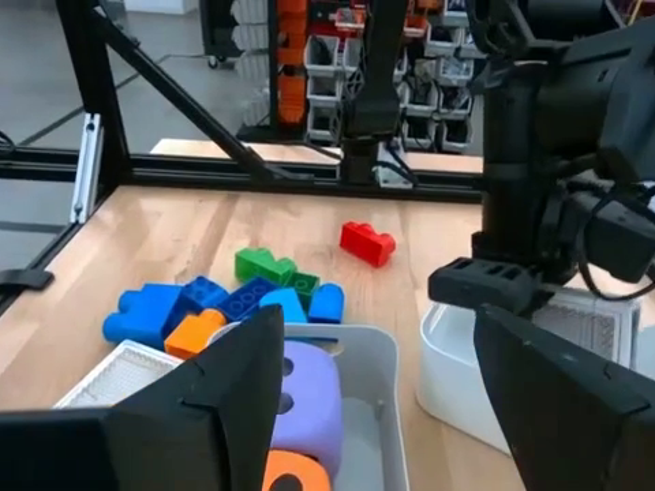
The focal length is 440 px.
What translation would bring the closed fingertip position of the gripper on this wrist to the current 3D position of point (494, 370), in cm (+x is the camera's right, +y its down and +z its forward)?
(2.2, 0.8, -1.6)

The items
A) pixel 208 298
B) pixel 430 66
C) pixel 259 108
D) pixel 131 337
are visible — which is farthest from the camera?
pixel 259 108

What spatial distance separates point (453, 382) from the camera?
1.045 ft

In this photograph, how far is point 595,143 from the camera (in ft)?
0.729

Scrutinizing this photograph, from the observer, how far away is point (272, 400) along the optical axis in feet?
0.300

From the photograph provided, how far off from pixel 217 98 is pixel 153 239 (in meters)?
2.860

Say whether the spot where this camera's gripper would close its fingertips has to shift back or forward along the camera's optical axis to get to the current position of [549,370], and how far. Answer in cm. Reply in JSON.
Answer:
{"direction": "back", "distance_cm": 3.6}

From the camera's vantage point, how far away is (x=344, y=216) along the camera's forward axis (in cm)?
61.4

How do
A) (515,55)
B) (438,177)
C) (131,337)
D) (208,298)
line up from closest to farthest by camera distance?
(515,55) → (131,337) → (208,298) → (438,177)

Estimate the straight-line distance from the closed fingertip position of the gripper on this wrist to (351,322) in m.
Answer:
0.340

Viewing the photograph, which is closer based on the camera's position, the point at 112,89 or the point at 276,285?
the point at 276,285

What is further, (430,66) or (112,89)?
(430,66)

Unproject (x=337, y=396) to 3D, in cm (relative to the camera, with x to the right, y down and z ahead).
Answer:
(0.7, 9.5, 27.6)

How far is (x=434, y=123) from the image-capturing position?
2150 millimetres

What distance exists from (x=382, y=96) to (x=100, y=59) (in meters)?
0.359

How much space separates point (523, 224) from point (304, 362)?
168mm

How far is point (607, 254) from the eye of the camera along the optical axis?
263mm

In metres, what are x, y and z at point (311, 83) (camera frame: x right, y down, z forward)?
(-0.078, -0.818, 2.234)

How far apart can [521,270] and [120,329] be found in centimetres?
32.9

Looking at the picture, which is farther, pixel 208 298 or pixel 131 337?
pixel 208 298

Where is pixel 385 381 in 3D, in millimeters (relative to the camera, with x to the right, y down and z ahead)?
(44, 102, 329)

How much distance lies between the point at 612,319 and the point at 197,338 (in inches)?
12.36

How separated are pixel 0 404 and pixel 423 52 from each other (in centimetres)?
207.2

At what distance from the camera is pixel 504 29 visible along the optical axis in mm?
254

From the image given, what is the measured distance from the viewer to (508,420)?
0.088 meters

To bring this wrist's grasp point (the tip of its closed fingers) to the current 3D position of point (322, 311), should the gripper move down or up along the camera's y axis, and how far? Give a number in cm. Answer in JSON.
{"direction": "down", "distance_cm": 4.2}

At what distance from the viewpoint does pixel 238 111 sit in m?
2.936
